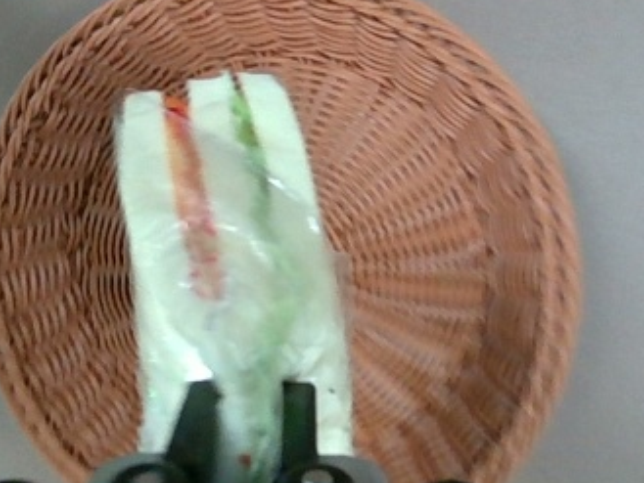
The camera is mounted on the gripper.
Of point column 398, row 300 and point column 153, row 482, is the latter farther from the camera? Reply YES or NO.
NO
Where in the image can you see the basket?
column 468, row 178
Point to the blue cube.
I don't see any blue cube in this image.
